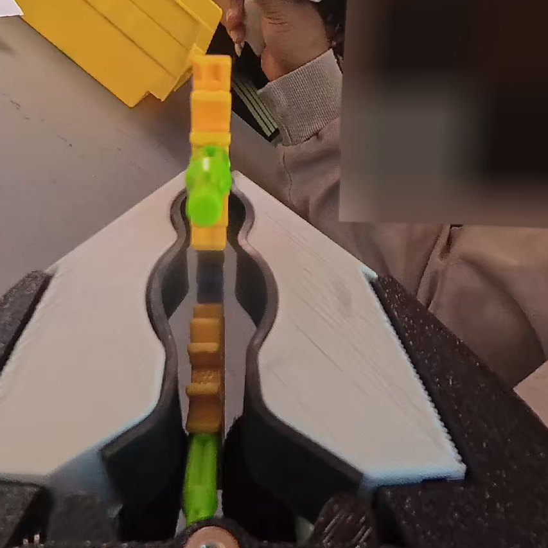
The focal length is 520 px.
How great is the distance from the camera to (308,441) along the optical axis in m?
0.071

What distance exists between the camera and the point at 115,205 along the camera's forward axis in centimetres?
32.3

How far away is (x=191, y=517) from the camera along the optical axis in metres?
0.088

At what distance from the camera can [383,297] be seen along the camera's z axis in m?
0.095

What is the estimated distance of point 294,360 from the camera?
0.082 meters

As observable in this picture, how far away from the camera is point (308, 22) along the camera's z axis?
427mm
